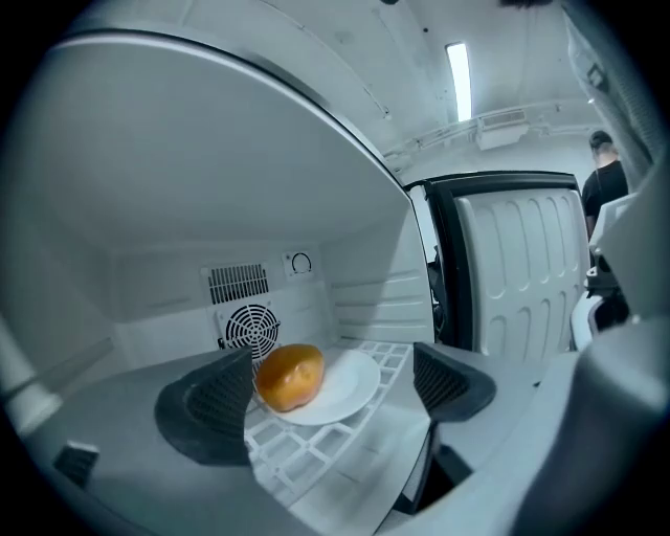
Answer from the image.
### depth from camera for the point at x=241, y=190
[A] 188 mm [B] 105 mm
[B] 105 mm

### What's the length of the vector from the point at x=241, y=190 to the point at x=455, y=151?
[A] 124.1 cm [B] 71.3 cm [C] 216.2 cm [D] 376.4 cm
[D] 376.4 cm

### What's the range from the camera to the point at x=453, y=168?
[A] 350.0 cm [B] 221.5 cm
[B] 221.5 cm

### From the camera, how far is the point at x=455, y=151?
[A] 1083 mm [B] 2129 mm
[B] 2129 mm

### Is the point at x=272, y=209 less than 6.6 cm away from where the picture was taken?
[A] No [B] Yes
[A] No

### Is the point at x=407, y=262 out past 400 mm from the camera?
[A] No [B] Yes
[A] No

